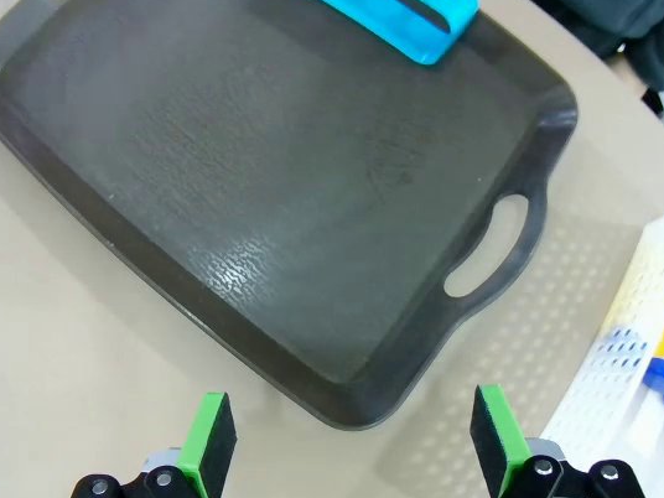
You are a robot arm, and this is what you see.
Prompt: the depth at the white lattice bin at (643, 325) (cm)?
Response: 23.2

Prompt: What's the depth to the spot at (498, 248) (cm)?
Response: 27.5

Prompt: Please tell me whether the spot at (595, 285) or the spot at (93, 317) is farther from the camera.
Response: spot at (595, 285)

Prompt: need distance the spot at (217, 122) to the white lattice bin at (643, 325)
In cm, please.
Response: 29.8

Prompt: Need depth of the spot at (8, 243) from the camera. In cm, please.
Response: 24.4

Prompt: Distance of the spot at (8, 243) relative to the spot at (559, 338) (cm)?
Response: 37.8

